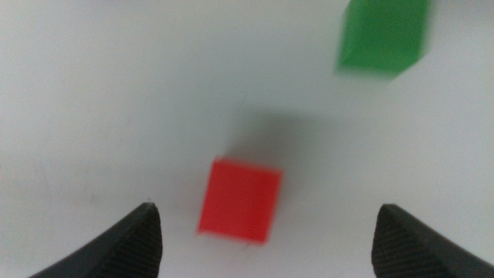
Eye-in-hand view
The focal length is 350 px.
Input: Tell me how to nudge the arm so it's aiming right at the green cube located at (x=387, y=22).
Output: right: 8.4cm and up: 6.2cm
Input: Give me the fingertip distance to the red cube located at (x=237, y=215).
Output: 10.9cm
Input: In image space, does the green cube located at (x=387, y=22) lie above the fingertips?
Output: yes
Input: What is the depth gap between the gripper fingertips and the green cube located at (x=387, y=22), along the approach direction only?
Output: 14.2cm
